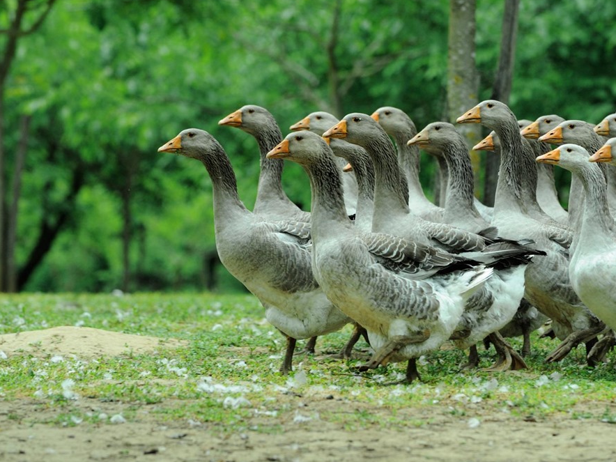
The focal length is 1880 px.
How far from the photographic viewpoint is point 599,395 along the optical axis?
13484 millimetres

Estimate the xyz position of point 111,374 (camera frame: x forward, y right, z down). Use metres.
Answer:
(15.11, -1.58, 1.15)

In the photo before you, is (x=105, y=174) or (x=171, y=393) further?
(x=105, y=174)

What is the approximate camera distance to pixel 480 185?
26322 mm

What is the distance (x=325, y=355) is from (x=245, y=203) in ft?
75.7

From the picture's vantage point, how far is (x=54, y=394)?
13.4 m

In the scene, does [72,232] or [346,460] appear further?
[72,232]

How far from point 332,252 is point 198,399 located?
208 cm

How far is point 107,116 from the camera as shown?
40.1 m

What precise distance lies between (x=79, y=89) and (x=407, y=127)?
20150 millimetres

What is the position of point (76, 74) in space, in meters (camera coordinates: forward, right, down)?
(45.33, -5.58, -3.76)

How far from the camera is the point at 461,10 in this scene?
82.5ft

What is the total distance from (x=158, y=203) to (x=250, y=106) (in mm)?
33577

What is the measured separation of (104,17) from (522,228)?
651 inches

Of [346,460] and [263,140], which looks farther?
[263,140]

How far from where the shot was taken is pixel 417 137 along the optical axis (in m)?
19.7

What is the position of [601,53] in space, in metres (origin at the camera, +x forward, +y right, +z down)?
(35.92, 5.58, -3.39)

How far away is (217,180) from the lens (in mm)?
17385

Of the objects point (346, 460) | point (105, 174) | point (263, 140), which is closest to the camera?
point (346, 460)

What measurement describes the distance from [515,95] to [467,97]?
903cm

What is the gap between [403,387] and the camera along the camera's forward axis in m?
14.2

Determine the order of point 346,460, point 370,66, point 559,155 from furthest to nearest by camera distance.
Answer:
1. point 370,66
2. point 559,155
3. point 346,460

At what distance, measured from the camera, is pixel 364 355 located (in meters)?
18.8
